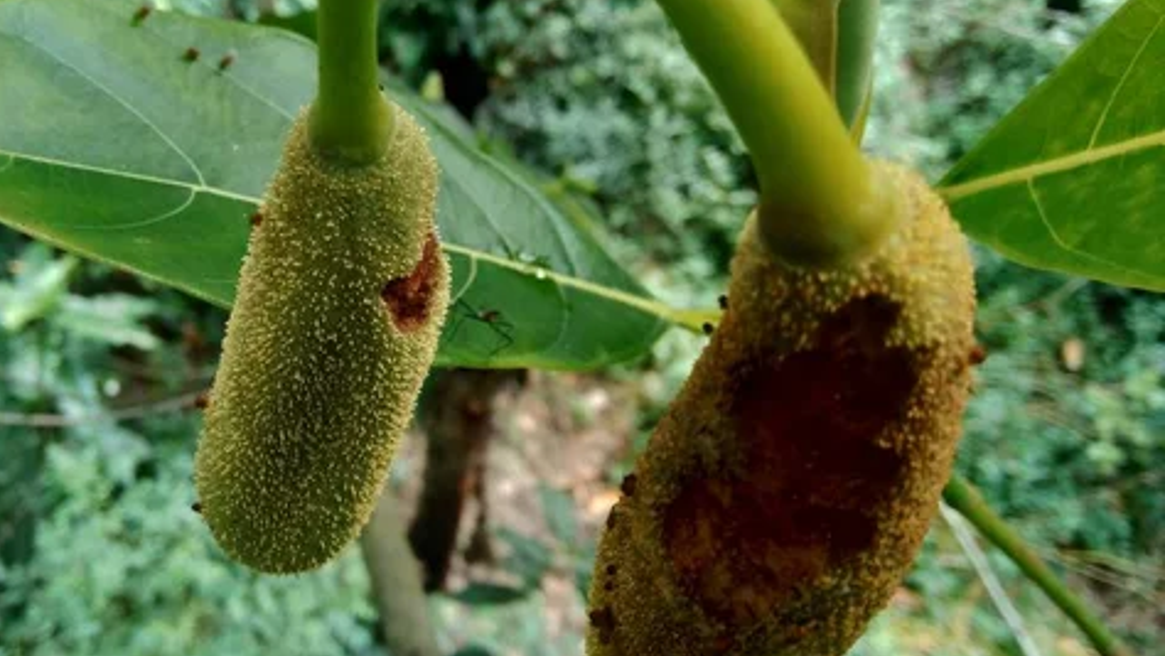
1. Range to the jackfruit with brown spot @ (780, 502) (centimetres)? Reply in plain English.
The z-distance from the camera to the jackfruit with brown spot @ (780, 502) is 17 centimeters.
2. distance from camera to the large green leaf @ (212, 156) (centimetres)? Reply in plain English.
The large green leaf @ (212, 156) sits 26 centimeters from the camera.
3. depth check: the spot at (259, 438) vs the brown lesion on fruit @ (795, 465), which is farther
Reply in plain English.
Depth comparison of the spot at (259, 438) and the brown lesion on fruit @ (795, 465): the farther is the spot at (259, 438).
